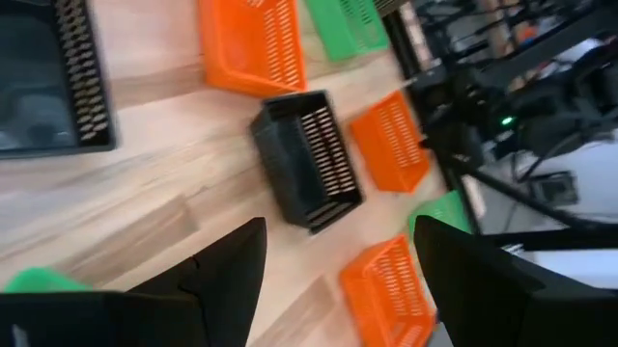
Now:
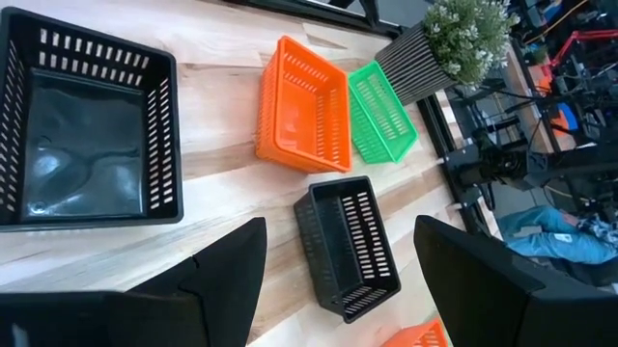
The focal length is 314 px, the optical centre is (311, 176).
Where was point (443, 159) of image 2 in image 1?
[410, 81]
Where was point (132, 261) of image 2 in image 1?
[75, 197]
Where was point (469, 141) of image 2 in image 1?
[437, 62]
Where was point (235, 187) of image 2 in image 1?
[183, 115]
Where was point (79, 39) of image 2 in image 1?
out of view
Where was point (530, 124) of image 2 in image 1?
[498, 45]
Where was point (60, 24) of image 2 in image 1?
out of view
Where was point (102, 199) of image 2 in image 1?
[24, 131]
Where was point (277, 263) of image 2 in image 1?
[240, 191]
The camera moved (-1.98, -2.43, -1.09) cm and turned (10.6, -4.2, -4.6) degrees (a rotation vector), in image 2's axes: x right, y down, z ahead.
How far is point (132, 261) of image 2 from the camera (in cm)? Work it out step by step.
In image 1: (75, 197)
Lens distortion: small
Without the rotation = (75, 197) rotated by (-10.6, 4.2, 4.6) degrees = (101, 236)
Shift in x = 101 - 132 = -31 px
Pixels from centre = 101 - 311 = -210 px
Depth = (focal length × move right - pixels from centre × move ahead) / shift = (314 × (-1.98) - (-210) × (-1.09)) / (-31) = (-621.72 - 228.9) / (-31) = -850.62 / (-31) = 27.4 cm
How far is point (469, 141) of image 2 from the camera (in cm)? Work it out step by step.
In image 1: (437, 62)
Lens distortion: small
Without the rotation = (437, 62) rotated by (-10.6, 4.2, 4.6) degrees = (465, 133)
Shift in y = 133 - 141 = -8 px, too small to triangulate
Estimated depth ≈ 84.7 cm
